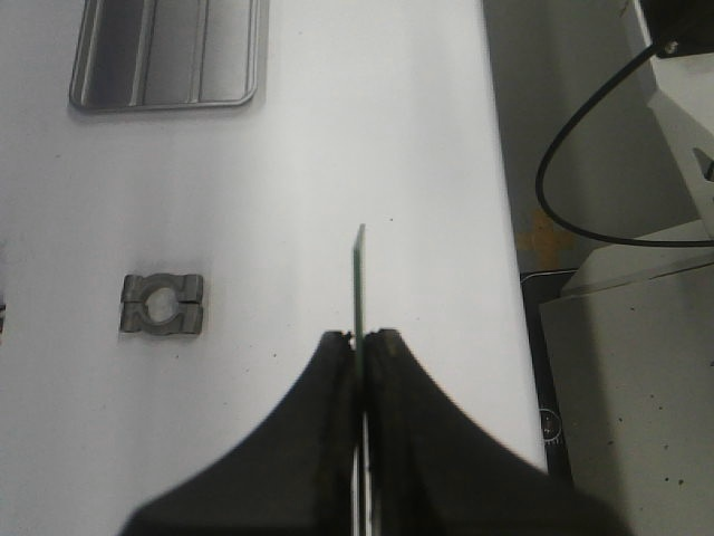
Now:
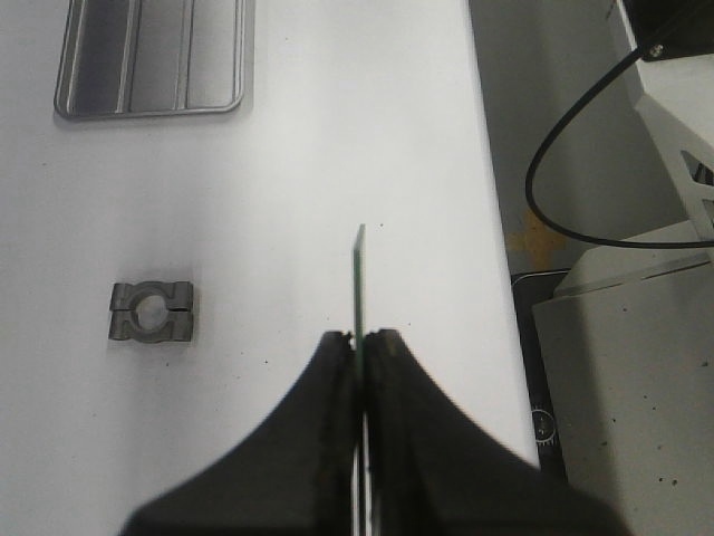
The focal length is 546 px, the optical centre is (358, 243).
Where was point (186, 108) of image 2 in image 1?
[199, 102]
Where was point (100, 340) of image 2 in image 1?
[111, 331]
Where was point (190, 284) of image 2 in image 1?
[200, 277]
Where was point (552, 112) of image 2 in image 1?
[563, 110]
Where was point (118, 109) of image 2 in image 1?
[132, 102]
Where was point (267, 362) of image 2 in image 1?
[276, 355]
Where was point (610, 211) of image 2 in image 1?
[619, 211]
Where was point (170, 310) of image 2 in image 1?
[180, 303]
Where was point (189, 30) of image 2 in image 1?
[202, 24]
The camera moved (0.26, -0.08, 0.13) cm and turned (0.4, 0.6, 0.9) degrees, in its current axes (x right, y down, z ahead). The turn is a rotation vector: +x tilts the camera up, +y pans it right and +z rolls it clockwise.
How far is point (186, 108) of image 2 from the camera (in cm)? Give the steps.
In image 1: (199, 102)
Lens distortion: small
Corrected for the turn = (199, 102) rotated by (-0.4, -0.6, -0.9) degrees = (191, 108)
Parallax in x = 191 - 186 = 5 px, too small to triangulate
Estimated depth: about 41.8 cm
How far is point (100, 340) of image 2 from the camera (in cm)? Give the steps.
In image 1: (111, 331)
Lens distortion: small
Corrected for the turn = (111, 331) rotated by (-0.4, -0.6, -0.9) degrees = (105, 339)
Parallax in x = 105 - 100 = 5 px, too small to triangulate
Estimated depth: about 36.6 cm
